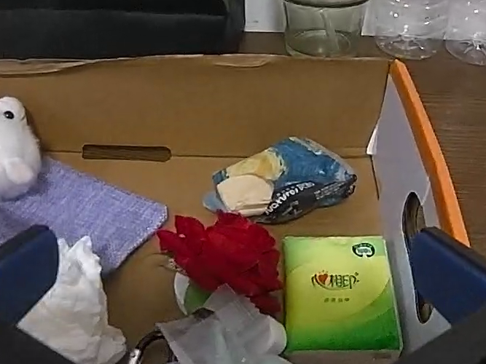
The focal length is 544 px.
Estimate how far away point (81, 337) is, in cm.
20.3
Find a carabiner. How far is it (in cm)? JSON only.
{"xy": [135, 363], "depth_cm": 21.5}
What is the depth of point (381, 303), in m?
0.22
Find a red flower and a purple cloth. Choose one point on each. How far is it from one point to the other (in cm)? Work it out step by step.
Red flower: pixel (230, 255), depth ~ 21.7 cm
Purple cloth: pixel (84, 210), depth ~ 29.4 cm
Difference in the image plane ~ 8.3 cm
Depth difference = 29.4 - 21.7 = 7.7 cm
Distance = sqrt(difference in the image plane**2 + depth difference**2) = sqrt(8.3**2 + 7.7**2) = 11.3 cm
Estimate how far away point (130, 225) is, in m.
0.28
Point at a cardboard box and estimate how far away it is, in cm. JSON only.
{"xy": [155, 102], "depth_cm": 32.2}
